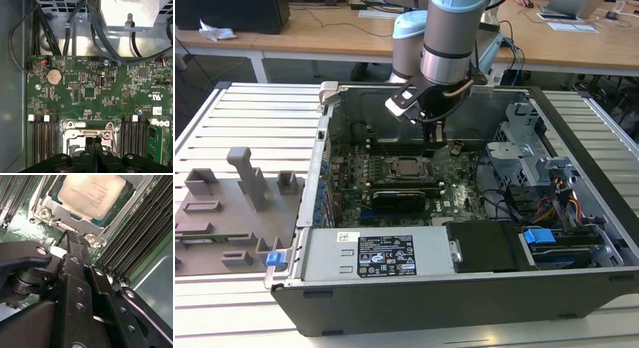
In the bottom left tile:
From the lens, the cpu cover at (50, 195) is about 17.4 centimeters away.
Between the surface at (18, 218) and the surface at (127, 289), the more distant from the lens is the surface at (18, 218).
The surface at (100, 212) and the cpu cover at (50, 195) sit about 4.3 centimeters from each other.
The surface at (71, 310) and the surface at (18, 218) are 12.9 centimeters apart.
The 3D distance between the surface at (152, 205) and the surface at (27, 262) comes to 13.4 centimeters.
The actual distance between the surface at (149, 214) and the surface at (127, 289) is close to 9.5 centimeters.
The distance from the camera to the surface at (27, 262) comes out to 9.9 centimeters.
